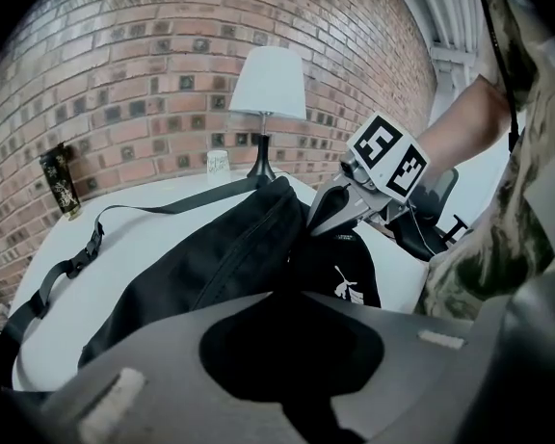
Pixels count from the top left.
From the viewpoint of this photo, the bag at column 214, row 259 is 12 cm away.
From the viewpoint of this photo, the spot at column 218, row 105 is 36 cm away.
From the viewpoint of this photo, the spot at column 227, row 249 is 12 cm away.
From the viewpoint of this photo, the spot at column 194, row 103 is 33 cm away.
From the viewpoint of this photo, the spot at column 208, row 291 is 10 cm away.
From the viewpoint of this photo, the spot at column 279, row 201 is 20 cm away.
